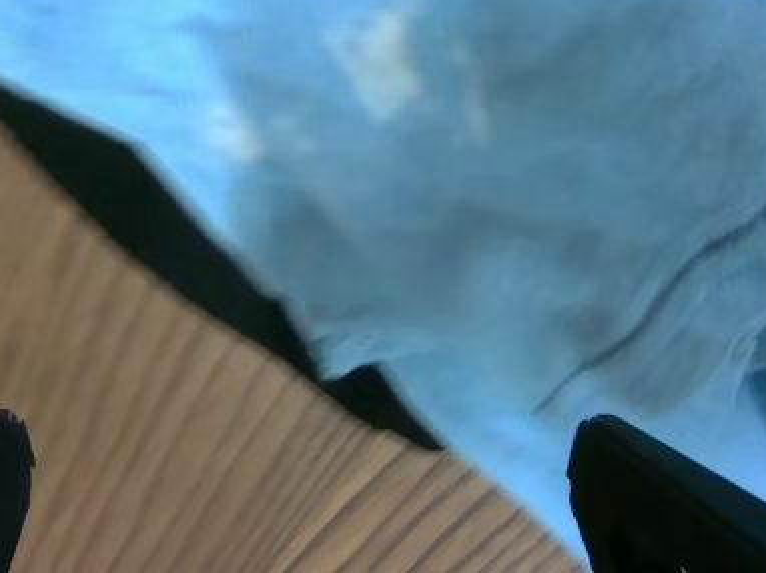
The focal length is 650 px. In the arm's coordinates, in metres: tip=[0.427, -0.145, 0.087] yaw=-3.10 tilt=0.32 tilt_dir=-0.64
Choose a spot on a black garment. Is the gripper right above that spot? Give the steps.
Black garment: pixel (93, 165)
Going straight down, the gripper lands at: (369, 289)
Gap right in the picture ~ -0.083 m
Gap up in the picture ~ 0.024 m
Picture right, in the arm's axes = (cos(yaw), sin(yaw)) = (cos(-3.10), sin(-3.10)) = (-0.999, -0.042)
Picture up, in the arm's axes = (-sin(yaw), cos(yaw)) = (0.042, -0.999)
Move = gap right * picture right + gap up * picture up = -0.083 * (-0.999, -0.042) + 0.024 * (0.042, -0.999) = (0.084, -0.020) m
New position = tip + move = (0.427, -0.145) + (0.084, -0.020) = (0.511, -0.165) m
Distance to move = sqrt(0.084**2 + (-0.020)**2) = 0.086 m
Lined up (within 0.02 m)? 0.086 >= 0.02, so no
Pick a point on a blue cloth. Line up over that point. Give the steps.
Blue cloth: pixel (542, 163)
Going straight down, the gripper lands at: (369, 289)
Gap right in the picture ~ 0.037 m
Gap up in the picture ~ 0.033 m
Picture right, in the arm's axes = (cos(yaw), sin(yaw)) = (cos(-3.10), sin(-3.10)) = (-0.999, -0.042)
Picture up, in the arm's axes = (-sin(yaw), cos(yaw)) = (0.042, -0.999)
Move = gap right * picture right + gap up * picture up = 0.037 * (-0.999, -0.042) + 0.033 * (0.042, -0.999) = (-0.036, -0.035) m
New position = tip + move = (0.427, -0.145) + (-0.036, -0.035) = (0.391, -0.180) m
Distance to move = sqrt((-0.036)**2 + (-0.035)**2) = 0.050 m
Lined up to begin with (within 0.02 m)? 0.050 >= 0.02, so no
